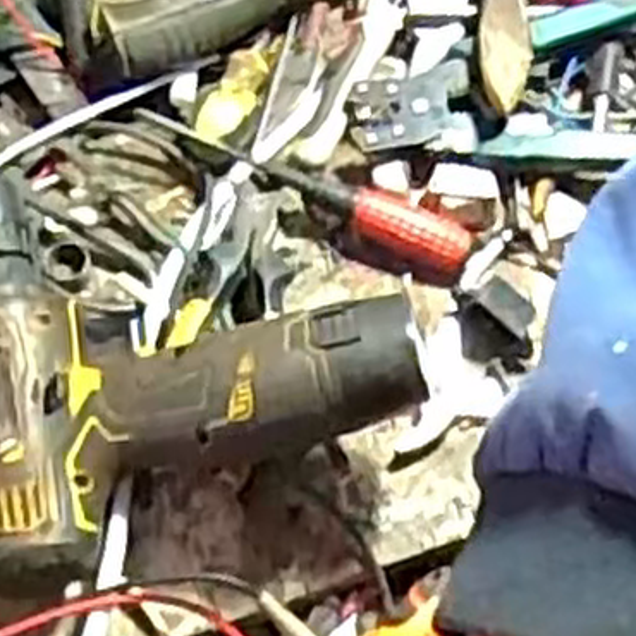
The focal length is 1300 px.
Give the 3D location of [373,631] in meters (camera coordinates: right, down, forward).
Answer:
(0.023, 0.131, 0.567)

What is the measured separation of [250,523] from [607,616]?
253mm

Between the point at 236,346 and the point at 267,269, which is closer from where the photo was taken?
the point at 236,346

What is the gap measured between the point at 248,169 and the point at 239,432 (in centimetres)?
16.2

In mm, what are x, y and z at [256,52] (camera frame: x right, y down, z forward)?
(-31, -135, 654)

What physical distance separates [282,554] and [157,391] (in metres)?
0.091

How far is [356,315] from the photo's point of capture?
0.501m

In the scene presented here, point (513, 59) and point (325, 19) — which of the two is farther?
point (325, 19)

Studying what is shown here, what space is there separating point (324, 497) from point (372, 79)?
21.2cm

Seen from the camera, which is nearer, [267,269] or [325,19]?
[267,269]

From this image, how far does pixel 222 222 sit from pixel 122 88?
0.268ft

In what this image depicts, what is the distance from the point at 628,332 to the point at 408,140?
0.989ft

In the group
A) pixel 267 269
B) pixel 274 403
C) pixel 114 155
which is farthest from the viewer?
pixel 114 155

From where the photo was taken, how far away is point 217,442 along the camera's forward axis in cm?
51.0

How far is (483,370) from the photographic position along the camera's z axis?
59.2cm

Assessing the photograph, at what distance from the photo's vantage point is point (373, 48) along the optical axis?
2.147ft

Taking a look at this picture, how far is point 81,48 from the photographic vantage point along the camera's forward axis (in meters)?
0.671

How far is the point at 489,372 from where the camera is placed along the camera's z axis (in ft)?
1.939

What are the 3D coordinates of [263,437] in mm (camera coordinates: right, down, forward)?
(-21, 46, 511)

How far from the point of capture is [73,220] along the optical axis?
621 mm

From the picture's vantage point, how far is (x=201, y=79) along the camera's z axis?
25.90 inches

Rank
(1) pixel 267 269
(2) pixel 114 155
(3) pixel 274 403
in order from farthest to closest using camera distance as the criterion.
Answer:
(2) pixel 114 155
(1) pixel 267 269
(3) pixel 274 403

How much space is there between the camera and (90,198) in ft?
2.054
